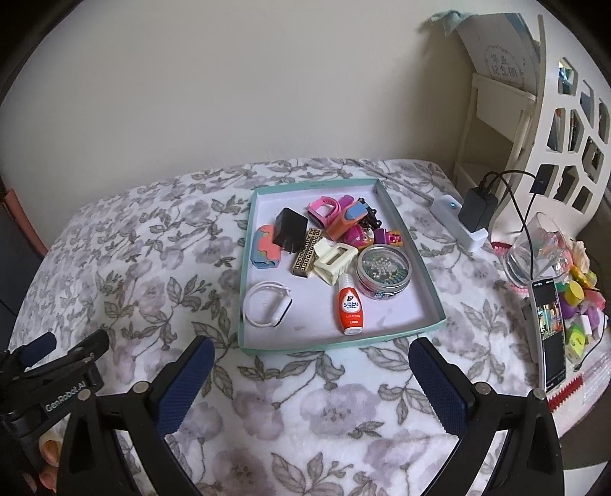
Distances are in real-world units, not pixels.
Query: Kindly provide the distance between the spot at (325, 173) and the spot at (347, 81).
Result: about 9.0 in
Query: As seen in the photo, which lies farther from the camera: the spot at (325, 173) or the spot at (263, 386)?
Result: the spot at (325, 173)
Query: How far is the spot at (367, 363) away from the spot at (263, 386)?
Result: about 4.5 in
